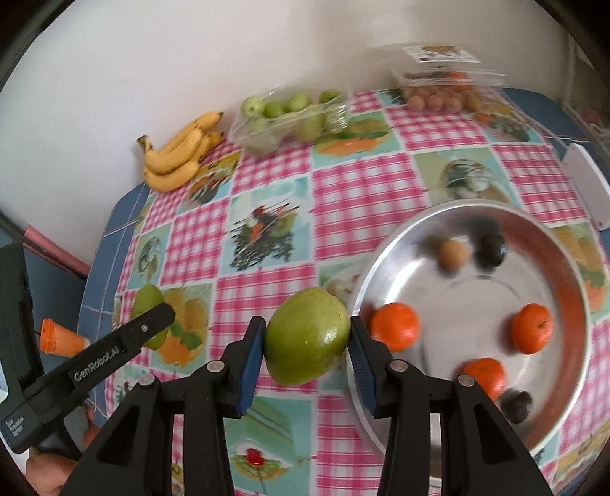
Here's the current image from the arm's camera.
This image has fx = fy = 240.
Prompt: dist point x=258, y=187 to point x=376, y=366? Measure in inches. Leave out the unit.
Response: 11.1

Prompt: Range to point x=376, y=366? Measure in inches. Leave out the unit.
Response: 3.0

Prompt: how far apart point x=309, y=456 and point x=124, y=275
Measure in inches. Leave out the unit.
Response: 17.8

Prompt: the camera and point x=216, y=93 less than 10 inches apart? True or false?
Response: False

